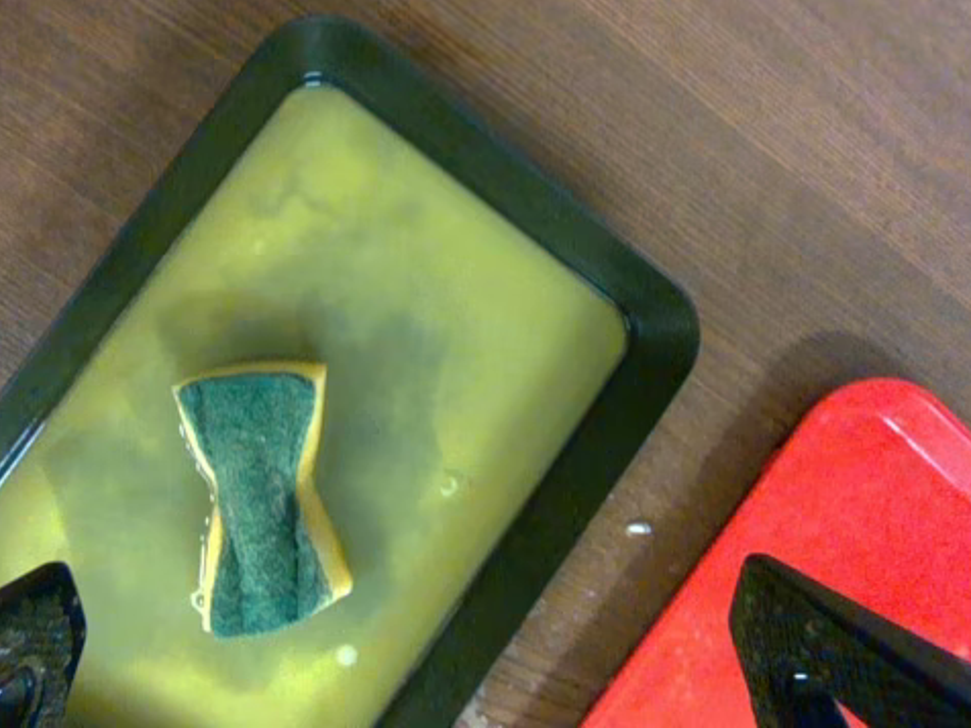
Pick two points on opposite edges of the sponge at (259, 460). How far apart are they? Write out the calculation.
Actual span ≈ 9.2 cm
Edges: (247, 366), (280, 627)
Apparent span = √((280 − 247)² + (627 − 366)²) = 263 px
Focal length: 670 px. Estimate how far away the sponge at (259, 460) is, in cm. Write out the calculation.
Depth = focal length × actual span / apparent span = 670 × 9.2 / 263 = 23.4 cm
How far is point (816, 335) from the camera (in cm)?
30.3
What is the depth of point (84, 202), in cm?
24.5
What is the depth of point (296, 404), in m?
0.23
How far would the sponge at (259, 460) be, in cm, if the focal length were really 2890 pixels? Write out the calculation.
Depth = focal length × actual span / apparent span = 2890 × 9.2 / 263 = 101.1 cm
